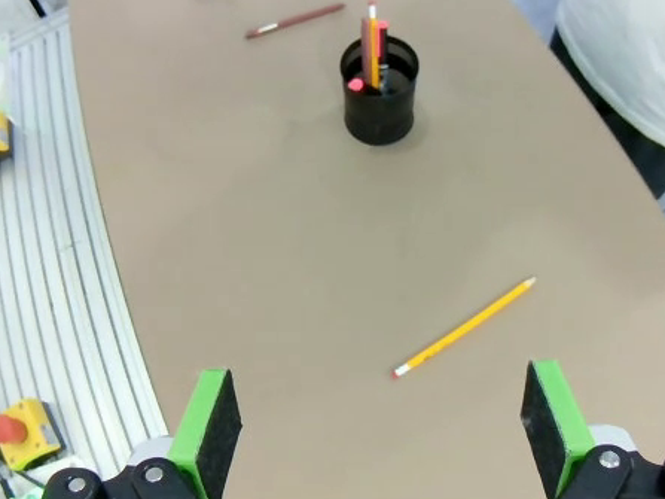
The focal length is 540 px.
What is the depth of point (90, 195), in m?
0.745
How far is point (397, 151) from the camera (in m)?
0.617
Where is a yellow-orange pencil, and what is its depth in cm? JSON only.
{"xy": [525, 285], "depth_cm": 55.1}
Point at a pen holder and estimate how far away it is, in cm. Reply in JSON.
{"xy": [380, 115], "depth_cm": 56.7}
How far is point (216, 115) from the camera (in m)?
0.639
